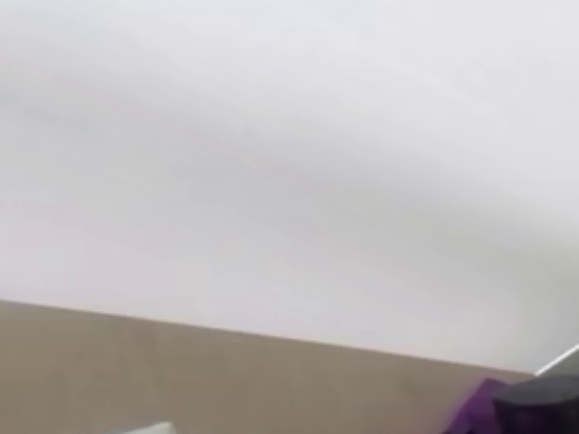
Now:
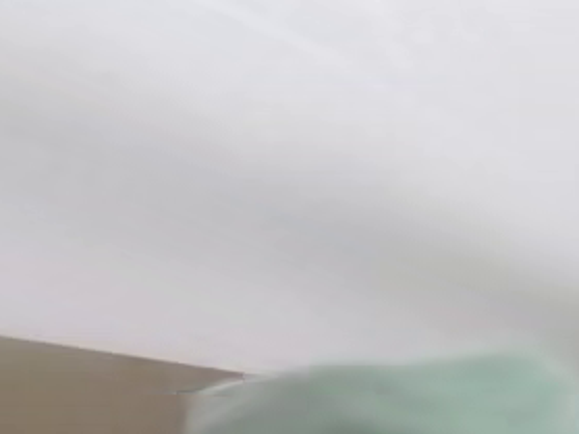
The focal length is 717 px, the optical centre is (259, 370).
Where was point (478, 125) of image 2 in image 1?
[454, 81]
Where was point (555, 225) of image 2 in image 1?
[537, 180]
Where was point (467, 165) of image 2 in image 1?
[446, 121]
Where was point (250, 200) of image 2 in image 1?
[230, 160]
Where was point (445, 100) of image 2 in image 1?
[420, 57]
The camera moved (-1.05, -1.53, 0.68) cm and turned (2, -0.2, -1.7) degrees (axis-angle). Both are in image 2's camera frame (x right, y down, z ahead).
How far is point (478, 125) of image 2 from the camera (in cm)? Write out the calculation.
In image 1: (454, 81)
Lens distortion: too large to triangulate
Estimated depth ≈ 58.1 cm
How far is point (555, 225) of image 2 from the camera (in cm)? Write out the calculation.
In image 1: (537, 180)
Lens distortion: too large to triangulate
Estimated depth ≈ 73.3 cm
